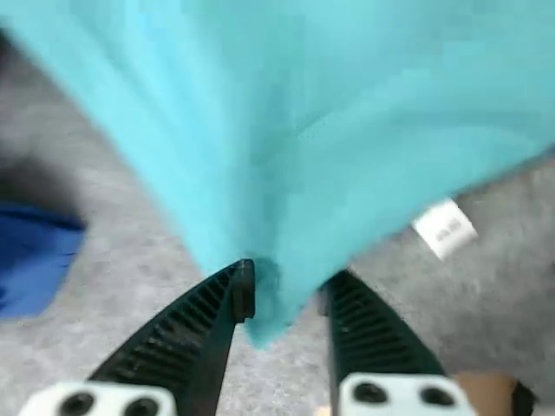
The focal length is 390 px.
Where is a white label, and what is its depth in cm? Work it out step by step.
Pixel: (444, 229)
Opposite edges: (429, 208), (459, 247)
Span in the image = sqrt((459 - 429)^2 + (247 - 208)^2) = 49 px
True span: about 1.7 cm
Depth = focal length * true span / span in the image = 390 * 1.7 / 49 = 13.5 cm
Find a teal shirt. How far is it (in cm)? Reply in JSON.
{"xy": [330, 130], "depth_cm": 12.4}
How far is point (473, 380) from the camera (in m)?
0.15
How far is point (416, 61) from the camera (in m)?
0.12
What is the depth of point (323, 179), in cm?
12.8
